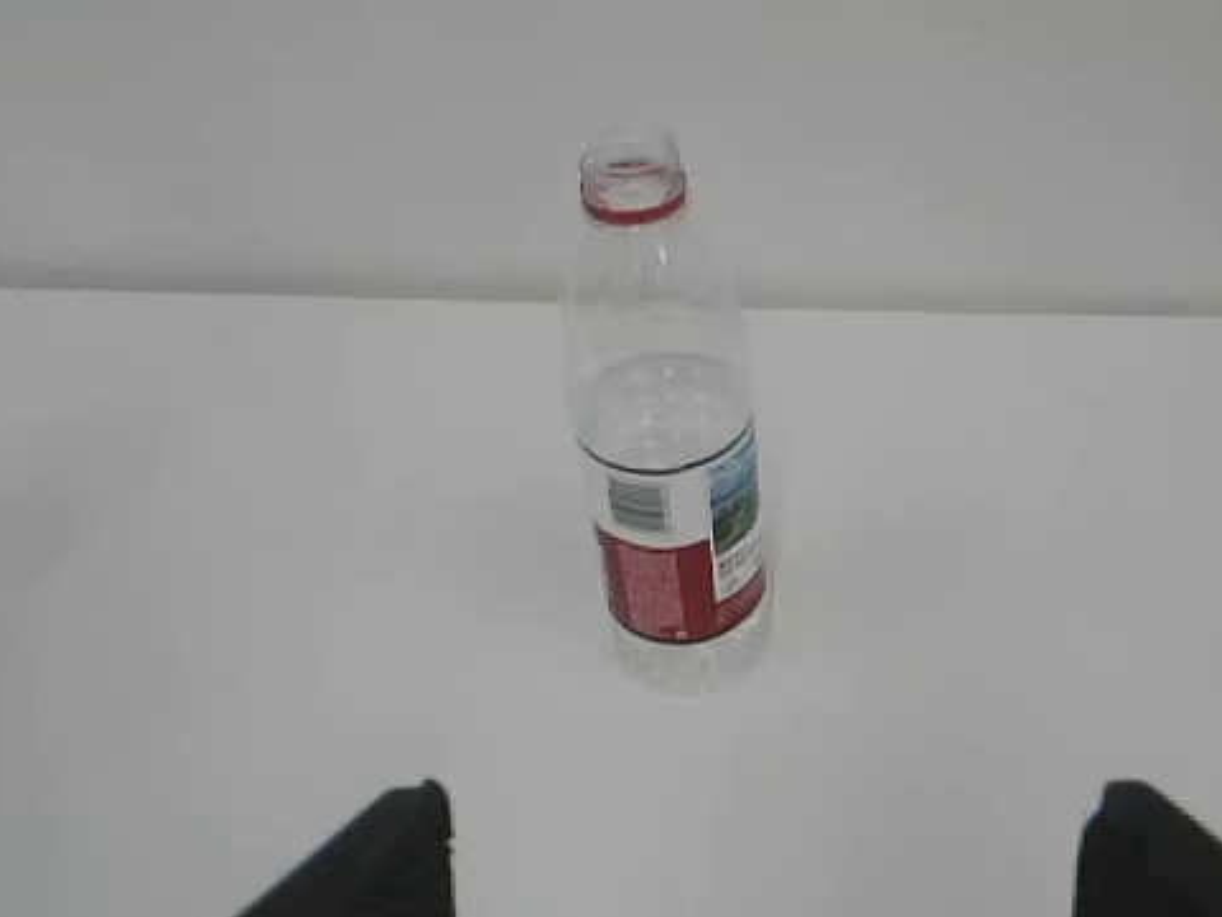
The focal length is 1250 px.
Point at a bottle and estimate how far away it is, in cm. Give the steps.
Pixel: (655, 368)
Edge pixels: (572, 422), (749, 404)
Apparent size = √((749 - 572)² + (422 - 404)²) = 178 px
Real size ≈ 5.6 cm
Distance = focal length × real size / apparent size = 1250 × 5.6 / 178 = 39.3 cm
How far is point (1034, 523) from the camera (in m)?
0.53
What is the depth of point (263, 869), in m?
0.42
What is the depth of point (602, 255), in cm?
35.8
